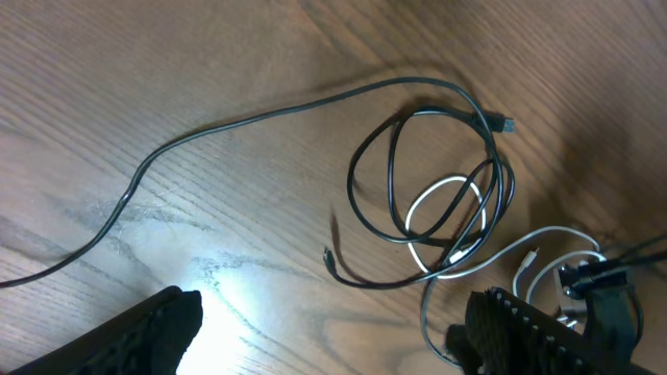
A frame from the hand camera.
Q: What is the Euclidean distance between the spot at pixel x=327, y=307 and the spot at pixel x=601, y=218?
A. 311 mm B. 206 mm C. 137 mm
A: A
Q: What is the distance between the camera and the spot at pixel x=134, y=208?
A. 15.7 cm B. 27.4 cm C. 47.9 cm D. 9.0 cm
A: B
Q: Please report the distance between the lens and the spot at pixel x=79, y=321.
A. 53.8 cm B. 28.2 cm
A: B
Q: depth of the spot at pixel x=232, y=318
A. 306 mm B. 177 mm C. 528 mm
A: A
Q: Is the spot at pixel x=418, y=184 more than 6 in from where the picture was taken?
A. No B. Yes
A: B
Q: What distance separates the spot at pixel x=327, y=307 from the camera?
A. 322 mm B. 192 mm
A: A
